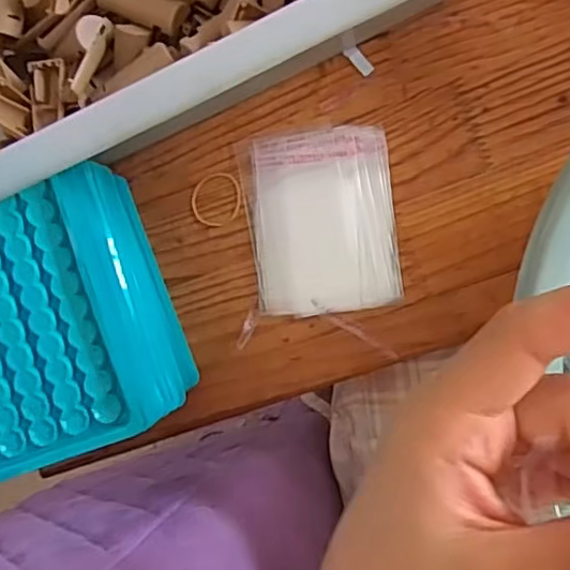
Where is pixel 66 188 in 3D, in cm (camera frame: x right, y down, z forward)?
(-9.7, -4.4, 29.9)

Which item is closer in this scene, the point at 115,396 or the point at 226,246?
the point at 115,396

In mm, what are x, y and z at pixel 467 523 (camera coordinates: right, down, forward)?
(44, 57, 164)

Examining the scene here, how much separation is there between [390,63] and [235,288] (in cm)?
15.9

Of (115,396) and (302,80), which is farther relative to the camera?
(302,80)

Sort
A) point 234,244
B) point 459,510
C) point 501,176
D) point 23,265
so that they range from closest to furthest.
point 459,510, point 23,265, point 501,176, point 234,244

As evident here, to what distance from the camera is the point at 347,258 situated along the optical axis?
37.8 centimetres

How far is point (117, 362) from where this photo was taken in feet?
0.98

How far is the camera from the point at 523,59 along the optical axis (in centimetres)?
35.1

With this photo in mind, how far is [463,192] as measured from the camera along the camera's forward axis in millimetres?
363

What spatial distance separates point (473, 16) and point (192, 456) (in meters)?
0.33

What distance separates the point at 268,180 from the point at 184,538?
0.19 metres

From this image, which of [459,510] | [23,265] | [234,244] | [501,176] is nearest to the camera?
[459,510]

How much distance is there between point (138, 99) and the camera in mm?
275

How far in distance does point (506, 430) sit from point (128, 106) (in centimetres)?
19.9

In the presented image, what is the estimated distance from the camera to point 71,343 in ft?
0.99

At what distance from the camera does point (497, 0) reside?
350mm

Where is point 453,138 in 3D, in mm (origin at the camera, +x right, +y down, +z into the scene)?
(95, -82, 362)

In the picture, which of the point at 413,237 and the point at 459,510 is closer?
the point at 459,510

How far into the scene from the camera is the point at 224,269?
0.40m

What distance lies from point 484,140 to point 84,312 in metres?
0.23

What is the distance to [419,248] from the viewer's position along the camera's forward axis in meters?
0.37
